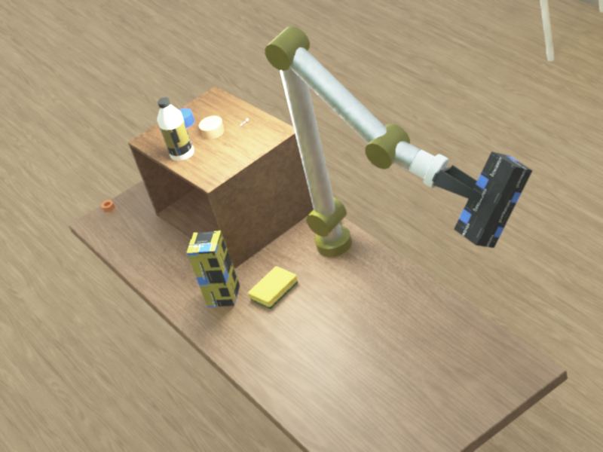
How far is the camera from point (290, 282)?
3.170 m

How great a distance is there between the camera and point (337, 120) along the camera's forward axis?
5062 millimetres

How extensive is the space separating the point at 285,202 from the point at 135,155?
1.414ft

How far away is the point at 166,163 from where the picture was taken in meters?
3.270

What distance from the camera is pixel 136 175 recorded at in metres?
5.093

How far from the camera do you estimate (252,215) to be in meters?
3.257

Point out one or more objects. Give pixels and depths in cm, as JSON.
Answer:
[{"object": "bottle", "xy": [174, 131], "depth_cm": 320.9}, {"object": "cylinder", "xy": [212, 127], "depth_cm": 329.2}]

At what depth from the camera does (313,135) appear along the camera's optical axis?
301.2cm

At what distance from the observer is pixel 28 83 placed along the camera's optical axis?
5.846m

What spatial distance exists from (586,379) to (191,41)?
2.767 metres

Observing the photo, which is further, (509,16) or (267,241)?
(509,16)

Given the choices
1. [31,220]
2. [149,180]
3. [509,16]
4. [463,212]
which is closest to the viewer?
[463,212]

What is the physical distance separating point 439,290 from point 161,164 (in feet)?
2.600

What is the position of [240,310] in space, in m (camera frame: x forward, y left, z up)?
(3.166, 0.153, -0.211)

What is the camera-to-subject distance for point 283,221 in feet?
10.957

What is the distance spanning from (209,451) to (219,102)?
3.682 feet

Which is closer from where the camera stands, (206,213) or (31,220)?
(206,213)

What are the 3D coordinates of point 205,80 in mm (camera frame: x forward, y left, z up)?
(5515, 417, 630)
